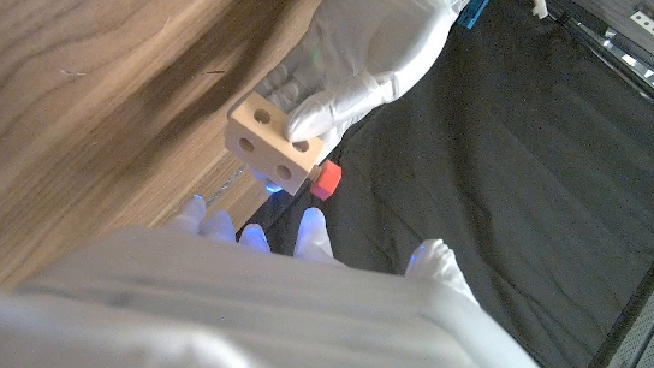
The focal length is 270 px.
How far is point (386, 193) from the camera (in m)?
0.706
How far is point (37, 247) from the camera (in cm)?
21.8
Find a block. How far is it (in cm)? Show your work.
Pixel: (272, 140)
Edges: (231, 113), (310, 171)
Size in pixels = √((310 - 231)² + (171 - 113)²) = 98 px
True size ≈ 7.0 cm
Distance from the camera = focal length × true size / size in pixels = 270 × 7.0 / 98 = 19.3 cm
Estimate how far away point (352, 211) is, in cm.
69.6
